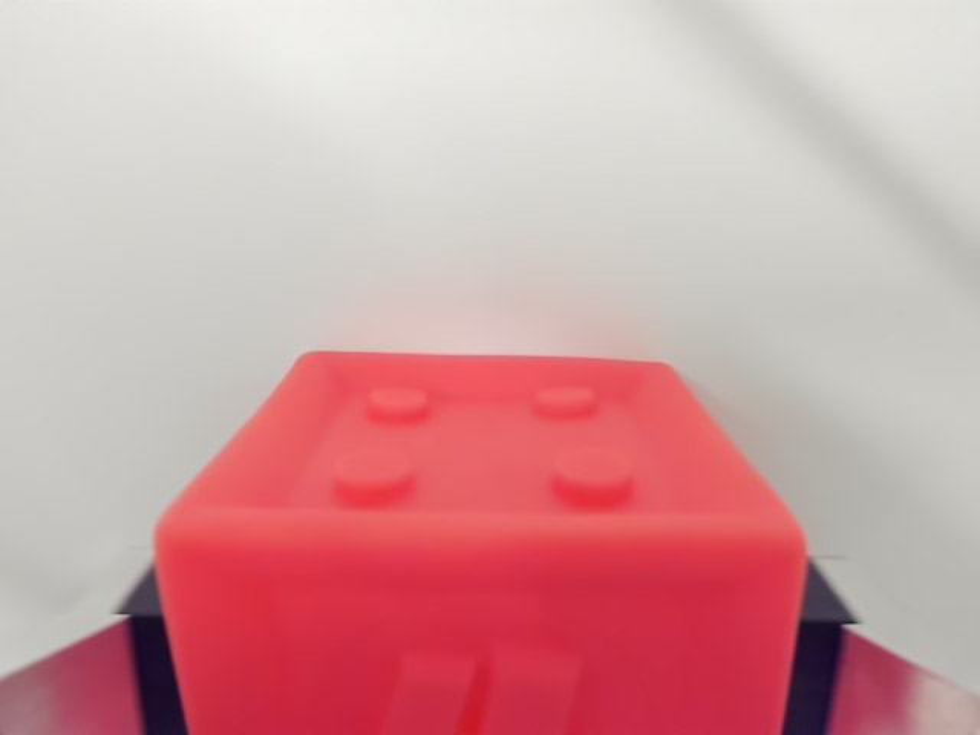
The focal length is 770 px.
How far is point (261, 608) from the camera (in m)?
0.074
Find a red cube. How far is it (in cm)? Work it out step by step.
Location: (431, 544)
Opposite edges: (156, 544), (803, 544)
Span in the image = 803 − 156 = 647 px
Actual span ≈ 6.1 cm
Depth = focal length × actual span ÷ span in the image = 770 × 6.1 ÷ 647 = 7.3 cm
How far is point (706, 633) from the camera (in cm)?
7.6
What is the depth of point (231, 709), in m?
0.078
